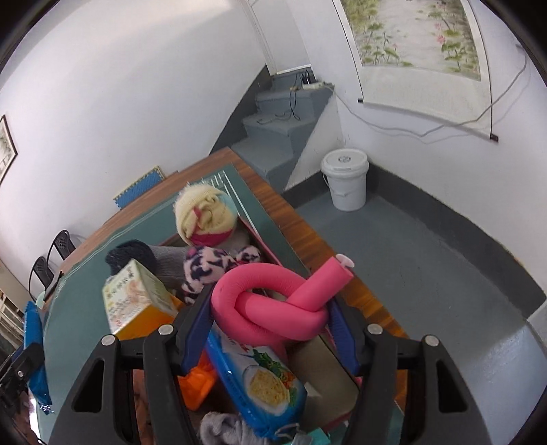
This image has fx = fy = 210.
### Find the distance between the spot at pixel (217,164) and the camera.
0.568 meters

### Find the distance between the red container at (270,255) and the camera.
0.191 meters

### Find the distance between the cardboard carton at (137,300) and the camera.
0.120 meters

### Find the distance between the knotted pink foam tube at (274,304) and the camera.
0.101 meters

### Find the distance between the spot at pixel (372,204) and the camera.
1.318 meters

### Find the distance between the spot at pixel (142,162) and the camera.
1.654 meters

